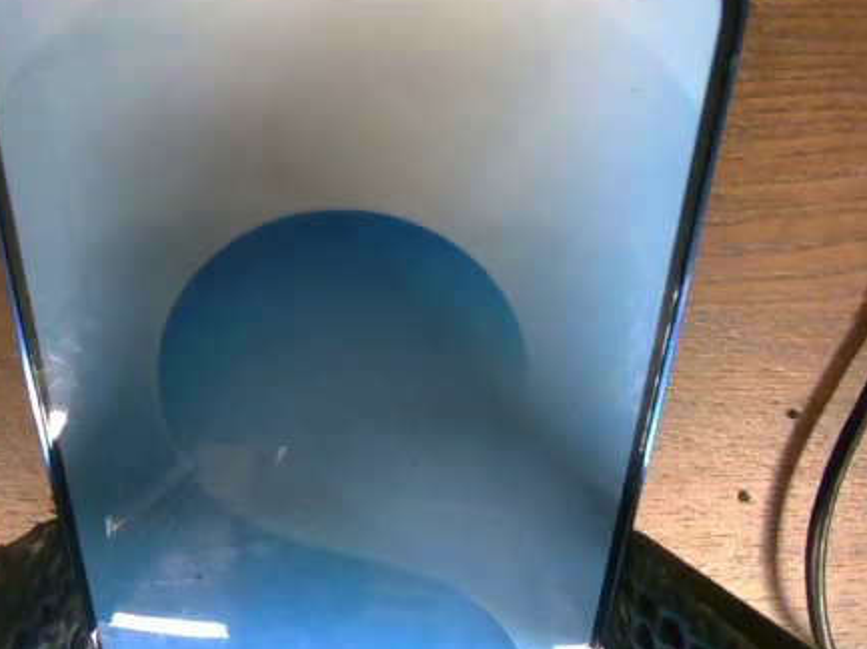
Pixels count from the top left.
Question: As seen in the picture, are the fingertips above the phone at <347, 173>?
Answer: no

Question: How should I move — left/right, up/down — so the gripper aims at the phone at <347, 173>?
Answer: 0.000 metres to the left; 0.057 metres up

